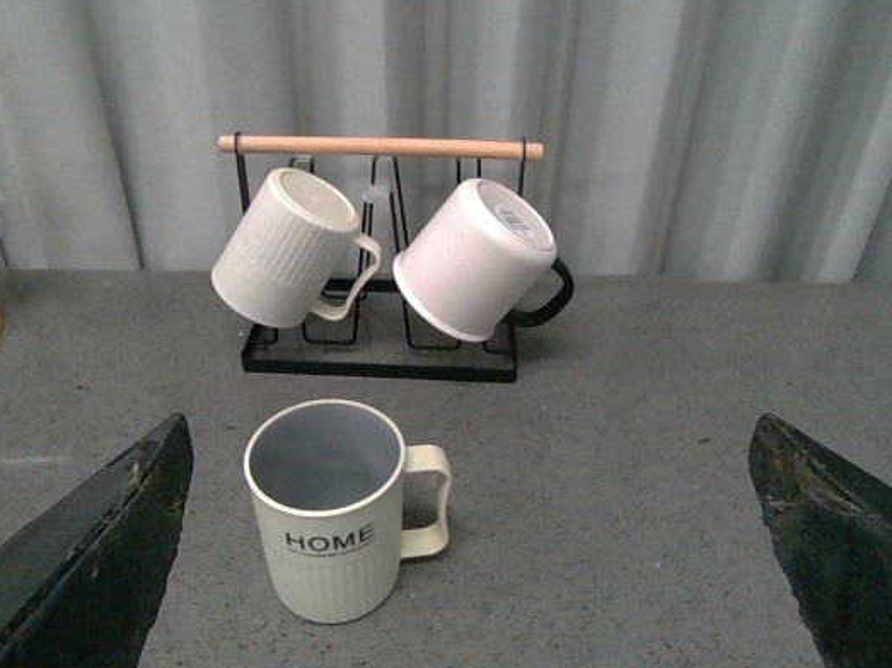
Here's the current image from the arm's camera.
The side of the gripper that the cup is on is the left.
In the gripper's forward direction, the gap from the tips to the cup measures 6 inches.
